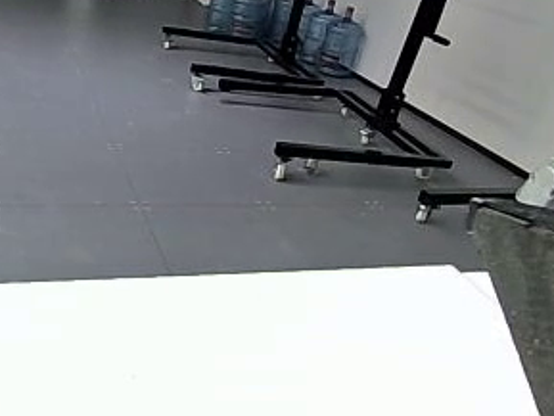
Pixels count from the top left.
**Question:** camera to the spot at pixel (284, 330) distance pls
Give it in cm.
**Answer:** 42.1

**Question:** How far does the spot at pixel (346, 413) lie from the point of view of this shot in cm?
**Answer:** 37.0

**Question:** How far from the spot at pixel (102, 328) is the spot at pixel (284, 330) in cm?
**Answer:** 12.8

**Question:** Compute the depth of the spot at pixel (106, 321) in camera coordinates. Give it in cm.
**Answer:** 37.7

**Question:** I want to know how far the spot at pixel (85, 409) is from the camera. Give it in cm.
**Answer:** 31.6

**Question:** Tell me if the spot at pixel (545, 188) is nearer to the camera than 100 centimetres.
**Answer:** no

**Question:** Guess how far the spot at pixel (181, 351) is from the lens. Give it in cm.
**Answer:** 37.3

